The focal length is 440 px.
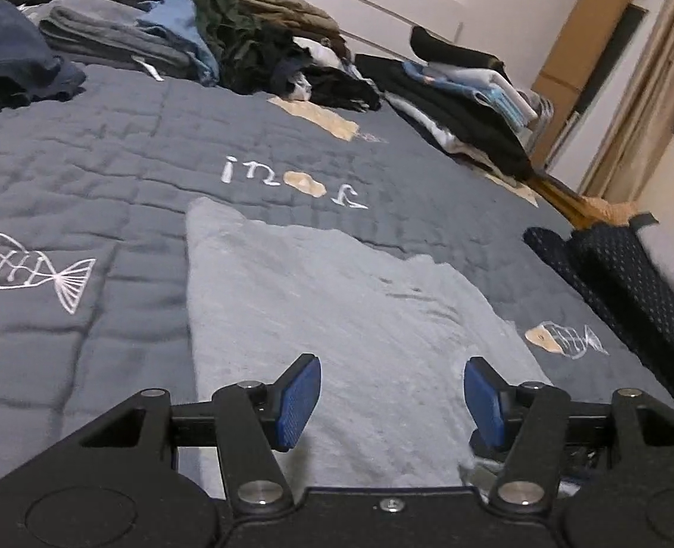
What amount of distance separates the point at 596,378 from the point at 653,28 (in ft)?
5.755

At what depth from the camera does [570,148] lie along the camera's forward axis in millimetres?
1820

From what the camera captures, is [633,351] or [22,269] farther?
[633,351]

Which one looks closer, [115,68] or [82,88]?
[82,88]

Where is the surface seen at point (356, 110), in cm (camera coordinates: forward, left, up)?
(109.5, -4.5, 42.0)

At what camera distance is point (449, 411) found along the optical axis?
0.263 m

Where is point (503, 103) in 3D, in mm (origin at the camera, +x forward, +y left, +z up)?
(1034, -423, 443)

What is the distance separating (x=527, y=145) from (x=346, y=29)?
98.6cm

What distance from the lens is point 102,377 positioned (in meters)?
0.215

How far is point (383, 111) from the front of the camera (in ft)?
4.013

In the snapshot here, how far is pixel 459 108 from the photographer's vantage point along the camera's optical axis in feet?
3.470

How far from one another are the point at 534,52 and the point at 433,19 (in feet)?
2.008

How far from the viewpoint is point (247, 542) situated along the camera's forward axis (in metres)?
0.052

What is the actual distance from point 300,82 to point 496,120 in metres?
0.512

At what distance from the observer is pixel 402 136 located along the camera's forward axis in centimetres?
103.4

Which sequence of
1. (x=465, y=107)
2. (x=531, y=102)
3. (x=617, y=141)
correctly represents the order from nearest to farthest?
(x=465, y=107), (x=617, y=141), (x=531, y=102)

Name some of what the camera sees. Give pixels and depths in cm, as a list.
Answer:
- bed (53, 174): 33.7 cm

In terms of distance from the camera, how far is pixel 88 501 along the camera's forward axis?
0.180 feet
